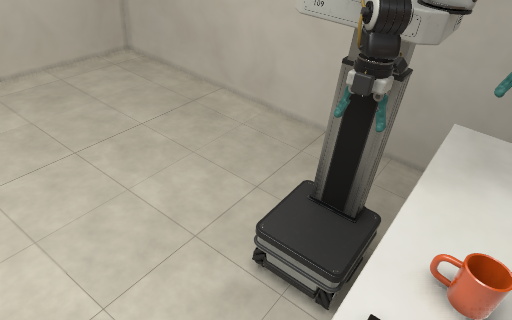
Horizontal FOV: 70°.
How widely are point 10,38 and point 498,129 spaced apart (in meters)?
3.386

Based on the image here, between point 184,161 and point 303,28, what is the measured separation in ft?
3.870

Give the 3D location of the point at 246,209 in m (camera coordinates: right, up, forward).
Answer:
(-0.050, -0.262, 1.921)

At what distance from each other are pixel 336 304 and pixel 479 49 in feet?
4.846

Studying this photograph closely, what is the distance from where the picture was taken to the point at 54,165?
207.4 centimetres

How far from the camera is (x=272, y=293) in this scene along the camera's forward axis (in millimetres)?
1523

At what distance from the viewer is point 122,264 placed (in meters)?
1.574

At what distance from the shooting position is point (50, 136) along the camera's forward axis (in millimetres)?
2302

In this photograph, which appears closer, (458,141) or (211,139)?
(458,141)

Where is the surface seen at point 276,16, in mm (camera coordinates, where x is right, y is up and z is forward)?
(141, 989, 2501)

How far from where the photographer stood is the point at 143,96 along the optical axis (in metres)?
2.854

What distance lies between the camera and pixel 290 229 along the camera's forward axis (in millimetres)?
1493

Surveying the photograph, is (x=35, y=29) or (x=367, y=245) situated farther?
(x=35, y=29)

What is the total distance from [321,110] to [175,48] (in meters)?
1.496

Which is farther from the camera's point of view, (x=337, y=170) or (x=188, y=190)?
(x=188, y=190)

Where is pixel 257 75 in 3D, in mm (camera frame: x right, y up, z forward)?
(12, 657, 2820)

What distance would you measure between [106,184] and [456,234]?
1.767 m

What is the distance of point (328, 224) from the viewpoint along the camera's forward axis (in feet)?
5.038

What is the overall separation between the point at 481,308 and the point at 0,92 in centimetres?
320.1

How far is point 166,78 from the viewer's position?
3.165 m

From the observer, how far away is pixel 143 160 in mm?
2186

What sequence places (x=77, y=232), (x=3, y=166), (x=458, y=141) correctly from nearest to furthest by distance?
1. (x=458, y=141)
2. (x=77, y=232)
3. (x=3, y=166)

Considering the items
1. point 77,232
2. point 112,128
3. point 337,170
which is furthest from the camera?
point 112,128
